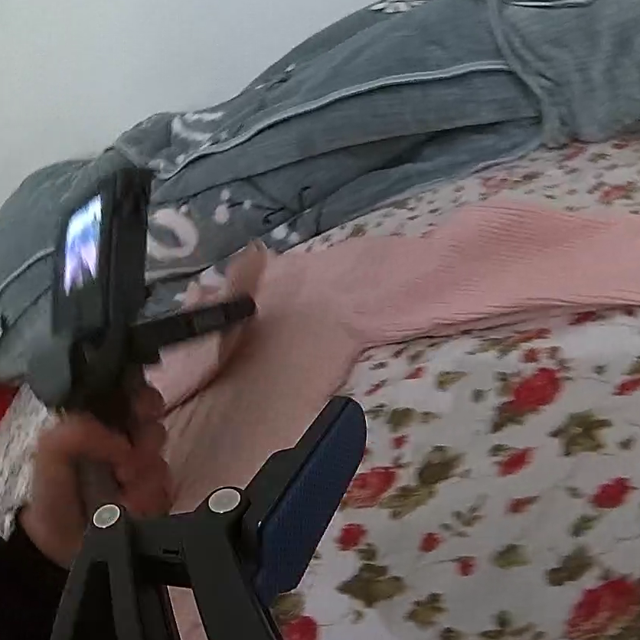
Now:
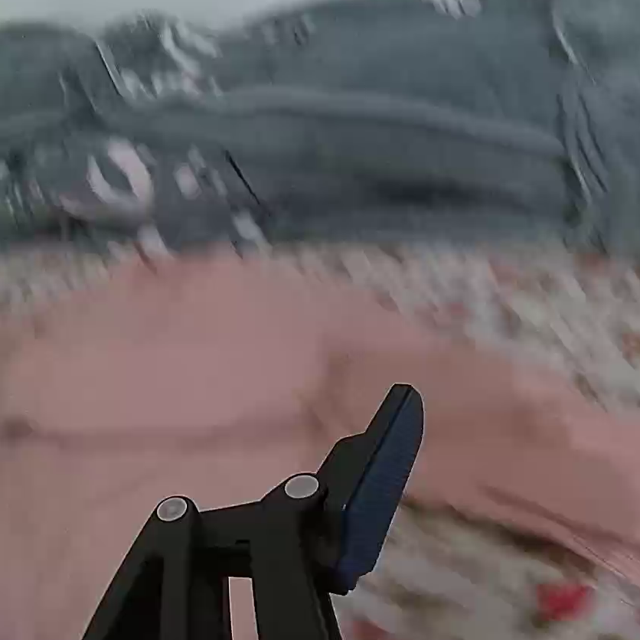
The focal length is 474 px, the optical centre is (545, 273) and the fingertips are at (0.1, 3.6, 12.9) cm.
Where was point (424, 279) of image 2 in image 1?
[426, 211]
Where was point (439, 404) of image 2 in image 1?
[439, 287]
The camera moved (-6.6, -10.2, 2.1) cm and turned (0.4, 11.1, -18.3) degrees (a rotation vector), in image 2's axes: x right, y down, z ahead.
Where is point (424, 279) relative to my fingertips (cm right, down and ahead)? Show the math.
Same point in image 1: (426, 211)
Lens distortion: small
Corrected for the turn = (426, 211) rotated by (-0.4, -11.1, 18.3) degrees = (351, 159)
Parallax in y = 159 - 279 = -120 px
Pixels from centre = 159 - 273 = -114 px
Depth = (focal length × move down - pixels from centre × move ahead) / parallax = (474 × (-10.2) - (-114) × 2.1) / (-120) = (-4834.8 - (-239.4)) / (-120) = -4595.4 / (-120) = 38.3 cm
Right of the camera ≈ -10.0 cm
Down from the camera ≈ 0.5 cm
Offset = (right, down, depth) - fingertips = (-10.0, 0.5, 38.3) - (0.1, 3.6, 12.9) = (-10.1, -3.1, 25.4) cm
Between the fingers? no
